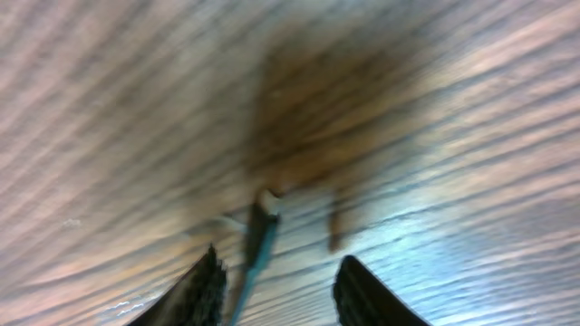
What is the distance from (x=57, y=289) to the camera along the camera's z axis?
125 mm

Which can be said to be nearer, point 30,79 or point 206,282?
point 206,282

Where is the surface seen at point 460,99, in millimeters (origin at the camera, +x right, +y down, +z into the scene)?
(51, -18, 86)

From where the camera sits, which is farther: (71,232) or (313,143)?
(71,232)

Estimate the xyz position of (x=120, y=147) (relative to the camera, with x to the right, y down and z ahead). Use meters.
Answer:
(-0.057, -0.005, 0.100)

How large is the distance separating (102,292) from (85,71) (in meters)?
0.091

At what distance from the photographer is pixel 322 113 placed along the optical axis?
0.091 m

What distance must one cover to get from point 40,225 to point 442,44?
0.155 meters

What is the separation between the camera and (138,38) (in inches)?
3.47

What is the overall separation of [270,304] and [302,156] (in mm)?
64

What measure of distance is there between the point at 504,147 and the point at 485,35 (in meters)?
0.034

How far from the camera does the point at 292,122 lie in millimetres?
92

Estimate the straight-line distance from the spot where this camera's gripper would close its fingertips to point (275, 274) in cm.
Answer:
2.0

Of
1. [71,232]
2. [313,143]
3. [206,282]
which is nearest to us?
[206,282]

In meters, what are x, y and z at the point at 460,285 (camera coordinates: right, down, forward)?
(0.064, 0.045, 0.107)

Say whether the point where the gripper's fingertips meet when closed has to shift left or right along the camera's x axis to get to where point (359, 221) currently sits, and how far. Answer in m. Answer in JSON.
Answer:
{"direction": "right", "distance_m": 0.025}

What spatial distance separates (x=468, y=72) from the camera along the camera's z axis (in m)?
0.083

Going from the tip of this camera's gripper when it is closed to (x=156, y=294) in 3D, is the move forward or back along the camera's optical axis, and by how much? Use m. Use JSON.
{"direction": "forward", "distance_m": 0.026}

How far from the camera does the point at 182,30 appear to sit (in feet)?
0.283

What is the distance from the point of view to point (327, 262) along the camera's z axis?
10.8 cm

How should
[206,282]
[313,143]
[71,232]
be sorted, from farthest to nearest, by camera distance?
[71,232] > [313,143] > [206,282]

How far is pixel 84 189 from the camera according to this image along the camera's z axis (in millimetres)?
107

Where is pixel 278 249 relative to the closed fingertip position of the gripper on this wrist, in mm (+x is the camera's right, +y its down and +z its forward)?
(-3, -2, 14)

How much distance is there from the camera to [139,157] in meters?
0.101

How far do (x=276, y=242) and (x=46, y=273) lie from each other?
0.329 feet

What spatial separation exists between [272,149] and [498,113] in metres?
0.069

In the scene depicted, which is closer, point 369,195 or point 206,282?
point 206,282
